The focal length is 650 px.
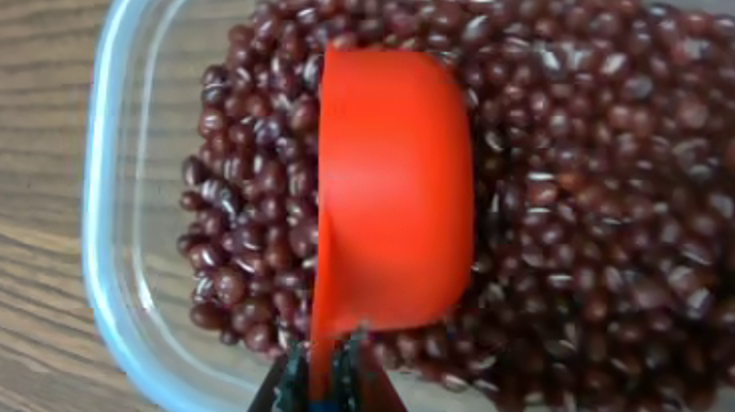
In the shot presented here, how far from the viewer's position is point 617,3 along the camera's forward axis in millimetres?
143

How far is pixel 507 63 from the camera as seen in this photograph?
0.482 feet

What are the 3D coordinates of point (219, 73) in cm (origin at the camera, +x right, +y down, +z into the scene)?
(-3.8, -3.4, 16.1)

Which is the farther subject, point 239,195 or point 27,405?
point 27,405

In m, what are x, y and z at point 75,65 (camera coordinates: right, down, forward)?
(-0.112, -0.054, 0.242)

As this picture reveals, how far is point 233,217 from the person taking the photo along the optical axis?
160mm

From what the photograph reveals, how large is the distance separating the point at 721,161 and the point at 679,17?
0.032 meters

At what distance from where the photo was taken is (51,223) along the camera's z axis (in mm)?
248

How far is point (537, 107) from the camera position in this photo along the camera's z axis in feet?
0.472

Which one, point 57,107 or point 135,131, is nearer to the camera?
point 135,131

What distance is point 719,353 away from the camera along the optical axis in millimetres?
133

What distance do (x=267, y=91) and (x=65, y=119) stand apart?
4.94 inches

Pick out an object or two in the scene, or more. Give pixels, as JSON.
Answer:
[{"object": "orange scoop", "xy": [393, 187]}]

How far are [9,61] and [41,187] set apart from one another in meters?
0.054

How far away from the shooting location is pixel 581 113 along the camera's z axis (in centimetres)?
14.3

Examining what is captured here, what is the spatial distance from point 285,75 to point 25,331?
0.172m

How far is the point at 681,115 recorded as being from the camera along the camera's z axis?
0.450 ft

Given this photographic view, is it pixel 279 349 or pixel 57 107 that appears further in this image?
pixel 57 107
